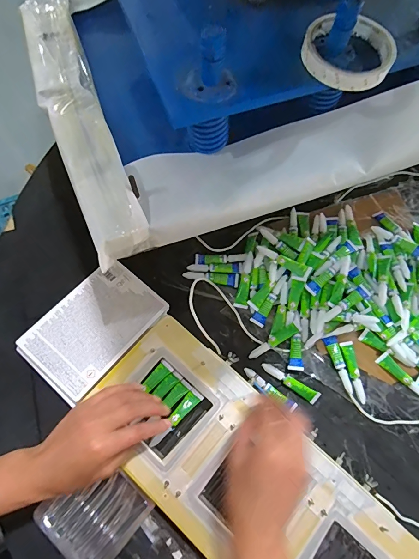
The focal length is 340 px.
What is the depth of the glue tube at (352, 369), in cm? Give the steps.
Edge pixels: (345, 341), (361, 404)
Real span ~ 8.8 cm
Span in pixels = sqrt((361 - 345)**2 + (404 - 341)**2) = 65 px
Distance = focal length * real span / span in pixels = 340 * 8.8 / 65 = 46.0 cm
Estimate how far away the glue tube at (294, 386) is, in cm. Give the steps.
Edge pixels: (261, 365), (318, 399)
Real span ~ 9.0 cm
Span in pixels = sqrt((318 - 261)**2 + (399 - 365)**2) = 66 px
Distance = focal length * real span / span in pixels = 340 * 9.0 / 66 = 46.4 cm
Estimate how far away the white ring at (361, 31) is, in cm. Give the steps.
Edge pixels: (300, 52), (397, 52)
Real span ~ 9.7 cm
Span in pixels = 397 - 300 = 97 px
Distance = focal length * real span / span in pixels = 340 * 9.7 / 97 = 34.0 cm
